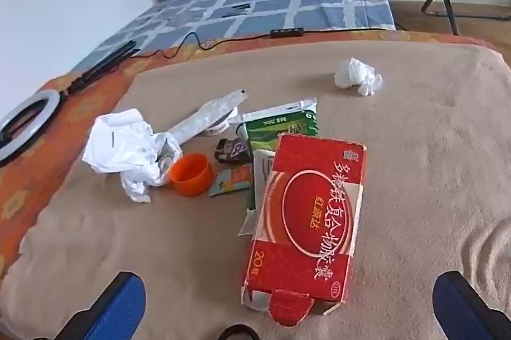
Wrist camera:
[request] Is the red cardboard box more than 32 millimeters in width?
[reply] yes
[request] Please determine how far apart the beige fleece blanket at (471, 187) and the red cardboard box at (303, 240) are. Report lengths in millimeters.
[reply] 178 millimeters
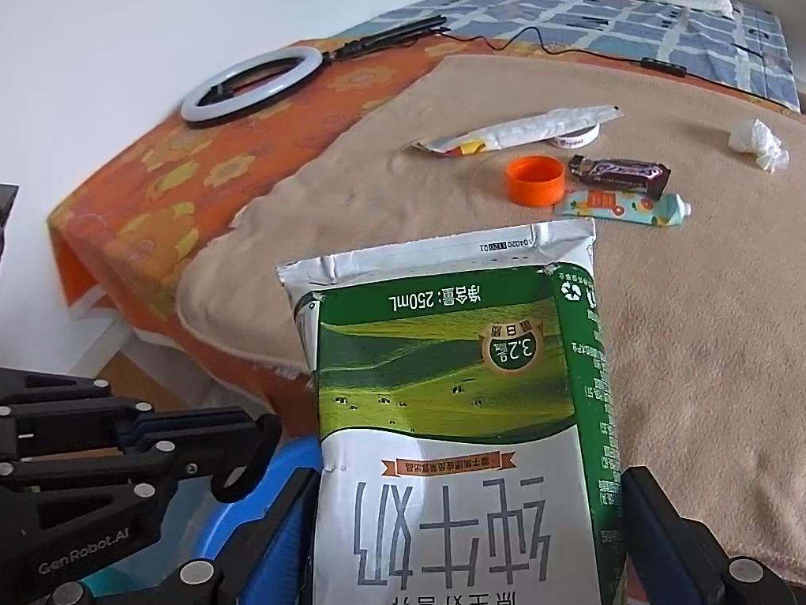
[request] Is the orange cap more than 92 millimeters in width?
[reply] no
